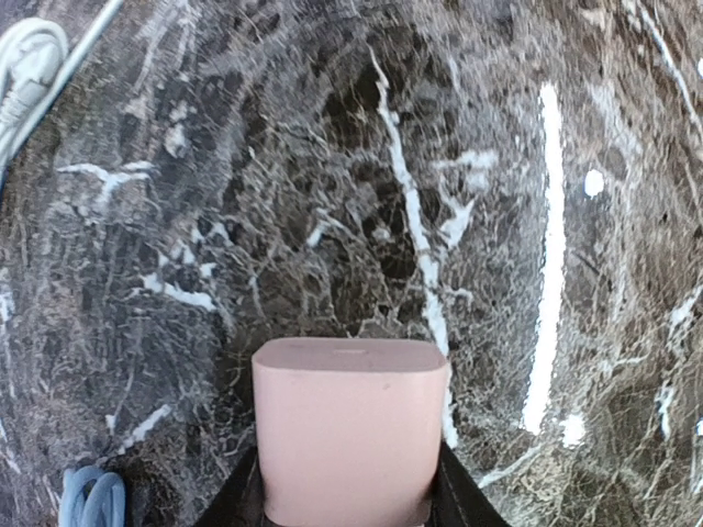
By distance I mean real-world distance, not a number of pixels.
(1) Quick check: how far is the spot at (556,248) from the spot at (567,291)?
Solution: 1.8 cm
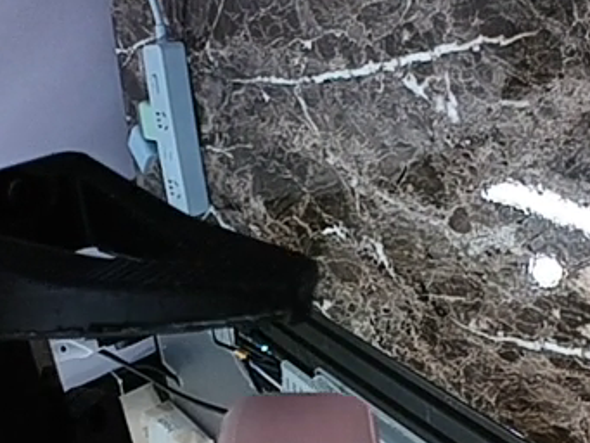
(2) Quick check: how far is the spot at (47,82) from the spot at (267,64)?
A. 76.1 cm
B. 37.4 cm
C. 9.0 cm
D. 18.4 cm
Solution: B.
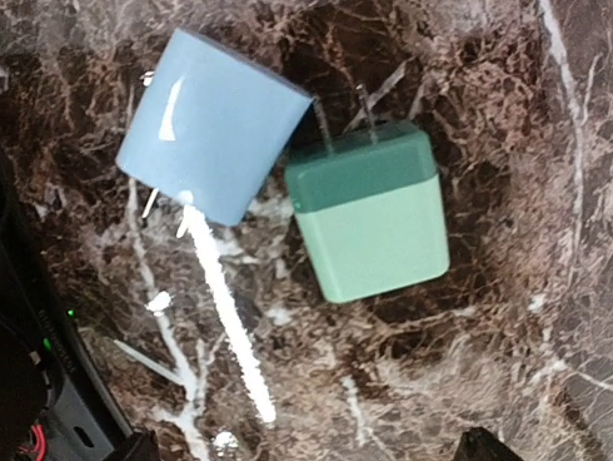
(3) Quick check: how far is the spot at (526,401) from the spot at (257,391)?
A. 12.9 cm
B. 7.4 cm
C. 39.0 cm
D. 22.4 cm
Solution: A.
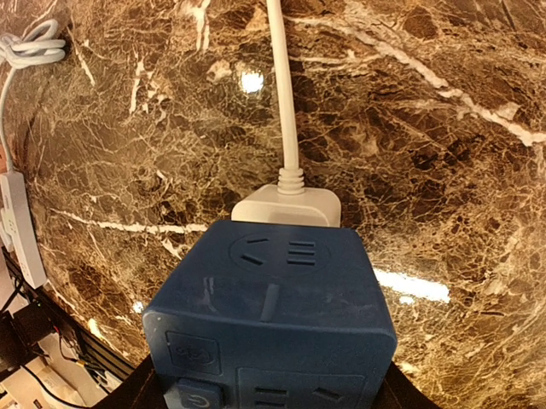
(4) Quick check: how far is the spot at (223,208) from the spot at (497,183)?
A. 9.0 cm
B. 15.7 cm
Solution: B.
